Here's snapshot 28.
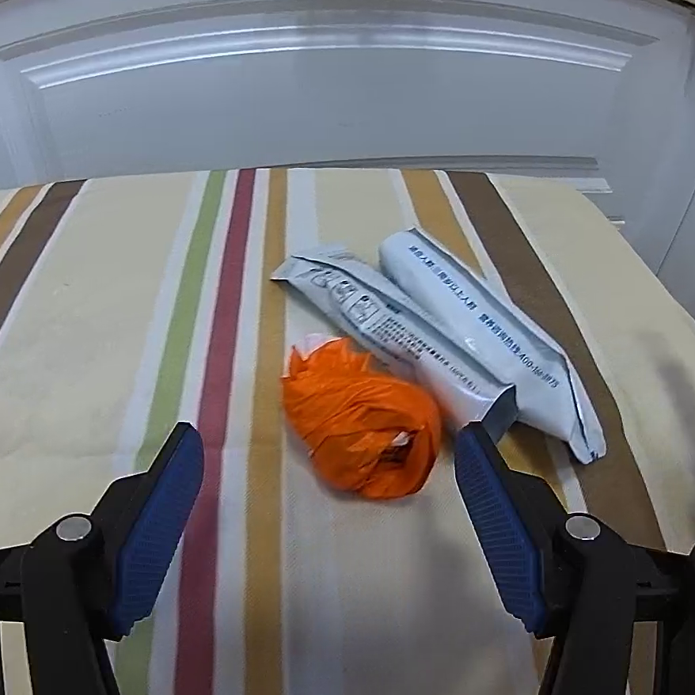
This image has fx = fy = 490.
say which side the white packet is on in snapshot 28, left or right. right
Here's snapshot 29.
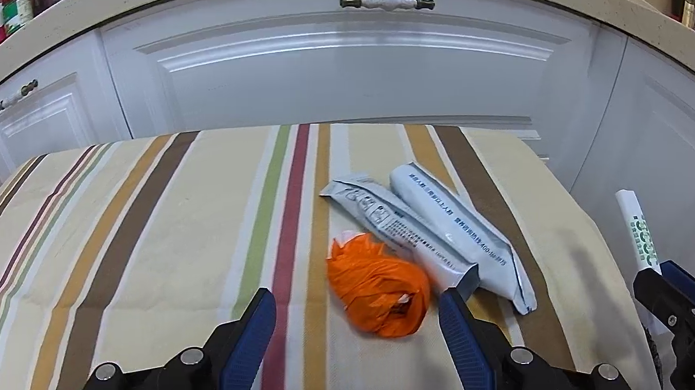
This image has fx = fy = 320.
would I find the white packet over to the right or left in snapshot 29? right
